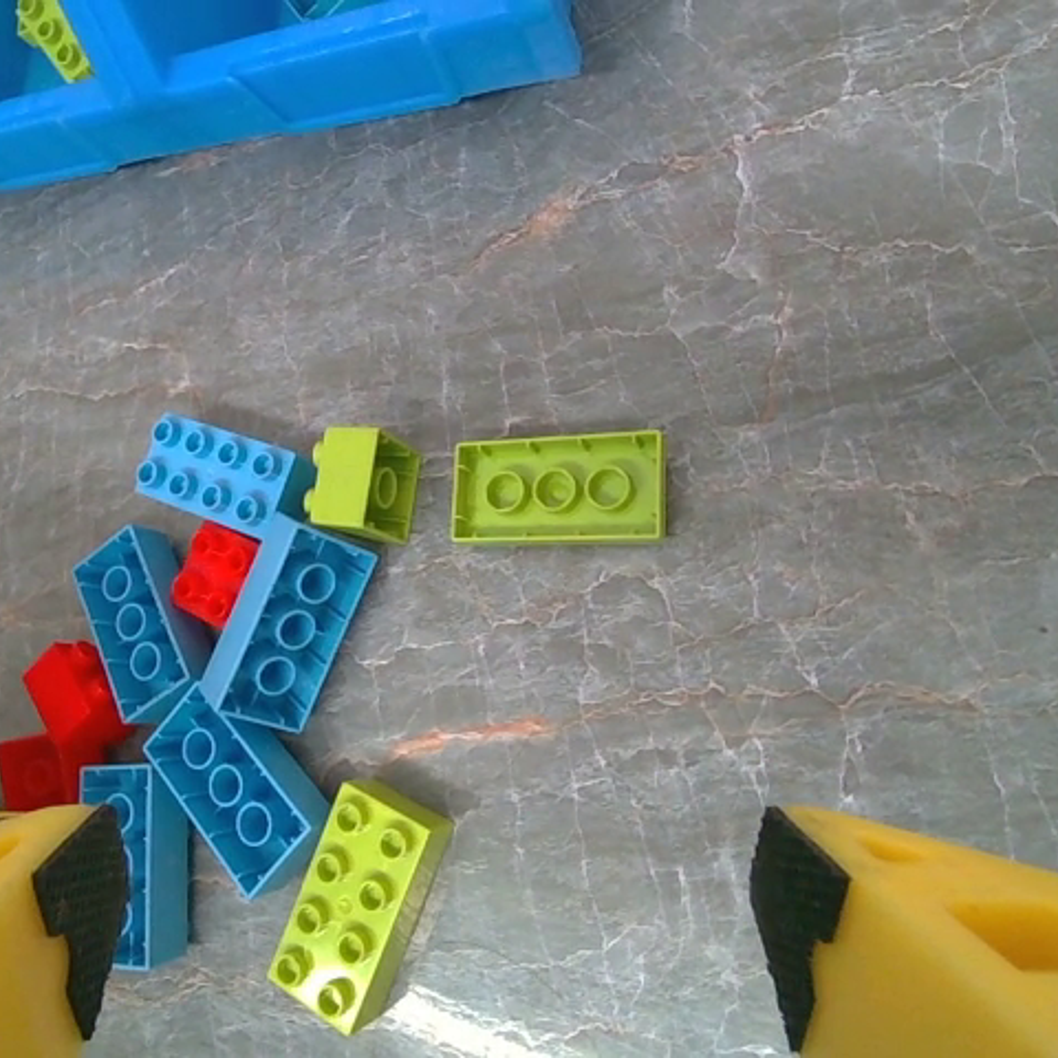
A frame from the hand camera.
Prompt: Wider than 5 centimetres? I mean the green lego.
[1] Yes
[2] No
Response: 2

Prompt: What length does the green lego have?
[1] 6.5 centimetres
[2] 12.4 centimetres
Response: 1

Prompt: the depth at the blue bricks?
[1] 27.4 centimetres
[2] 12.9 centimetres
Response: 1

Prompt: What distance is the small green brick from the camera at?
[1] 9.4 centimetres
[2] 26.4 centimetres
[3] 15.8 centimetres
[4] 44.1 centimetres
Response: 2

